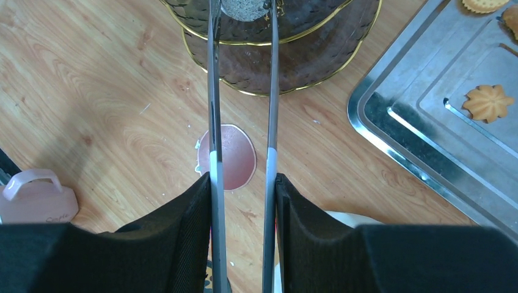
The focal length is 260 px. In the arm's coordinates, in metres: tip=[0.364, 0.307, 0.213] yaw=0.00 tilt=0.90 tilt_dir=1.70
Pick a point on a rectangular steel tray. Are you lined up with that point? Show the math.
Rectangular steel tray: pixel (452, 54)
Where the gripper would land if lowered straight down: (277, 164)
Gap right in the picture ≈ 0.204 m
Gap up in the picture ≈ 0.128 m
Picture right, in the arm's axes = (cos(yaw), sin(yaw)) = (cos(0.00), sin(0.00)) = (1.000, 0.000)
Picture up, in the arm's axes = (-sin(yaw), cos(yaw)) = (0.000, 1.000)
Move = gap right × picture right + gap up × picture up = 0.204 × (1.000, 0.000) + 0.128 × (0.000, 1.000) = (0.204, 0.128) m
Target = tip + move = (0.364, 0.307) + (0.204, 0.128) = (0.568, 0.435) m
Length of the move = √(0.204² + 0.128²) = 0.241 m
Lined up (within 0.02 m)? 0.241 ≥ 0.02, so no
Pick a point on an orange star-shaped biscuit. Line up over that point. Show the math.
Orange star-shaped biscuit: pixel (488, 103)
Where the gripper would land if lowered straight down: (277, 164)
Gap right in the picture ≈ 0.237 m
Gap up in the picture ≈ 0.069 m
Picture right, in the arm's axes = (cos(yaw), sin(yaw)) = (cos(0.00), sin(0.00)) = (1.000, 0.000)
Picture up, in the arm's axes = (-sin(yaw), cos(yaw)) = (0.000, 1.000)
Move = gap right × picture right + gap up × picture up = 0.237 × (1.000, 0.000) + 0.069 × (0.000, 1.000) = (0.237, 0.069) m
Target = tip + move = (0.364, 0.307) + (0.237, 0.069) = (0.601, 0.376) m
Length of the move = √(0.237² + 0.069²) = 0.247 m
Lined up to begin with (within 0.02 m)? 0.247 ≥ 0.02, so no
